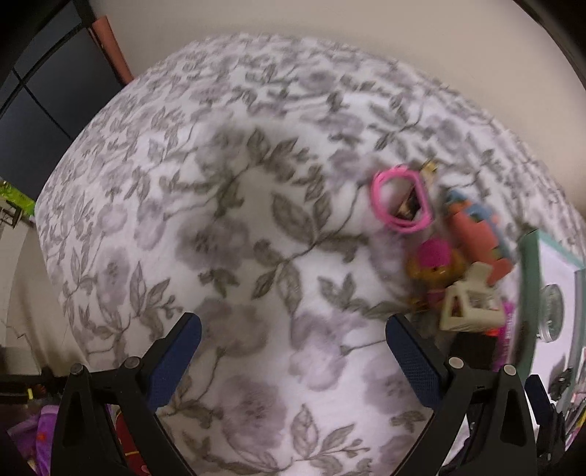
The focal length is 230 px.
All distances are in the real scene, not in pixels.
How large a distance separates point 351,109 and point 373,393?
1.009 feet

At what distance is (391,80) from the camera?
0.260m

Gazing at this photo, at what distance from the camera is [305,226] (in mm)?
193

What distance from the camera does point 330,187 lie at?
20.4cm

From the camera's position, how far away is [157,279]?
7.35 inches

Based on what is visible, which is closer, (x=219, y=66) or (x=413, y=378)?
(x=413, y=378)

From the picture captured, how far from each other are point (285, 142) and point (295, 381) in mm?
231

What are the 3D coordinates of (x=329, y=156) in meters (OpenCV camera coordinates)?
(0.038, -0.097, 0.215)

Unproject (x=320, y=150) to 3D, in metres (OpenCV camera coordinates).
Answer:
(0.030, -0.106, 0.218)

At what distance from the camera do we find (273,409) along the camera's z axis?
5.84 inches

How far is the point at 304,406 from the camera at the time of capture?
0.148m

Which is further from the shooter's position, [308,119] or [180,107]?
[180,107]

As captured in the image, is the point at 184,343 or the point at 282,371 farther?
the point at 282,371

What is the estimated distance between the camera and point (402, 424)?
0.441 ft

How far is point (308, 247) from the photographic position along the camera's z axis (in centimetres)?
18.7

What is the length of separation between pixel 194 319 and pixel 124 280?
154mm

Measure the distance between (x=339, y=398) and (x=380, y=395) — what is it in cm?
3.4
